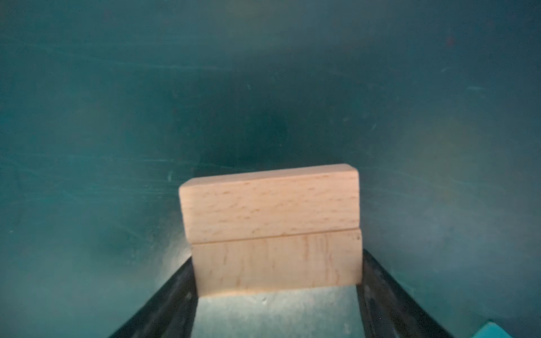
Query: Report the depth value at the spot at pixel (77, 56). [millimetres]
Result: 84 mm
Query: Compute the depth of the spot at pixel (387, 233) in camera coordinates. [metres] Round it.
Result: 0.10 m
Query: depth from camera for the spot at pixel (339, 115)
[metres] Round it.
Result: 0.09 m
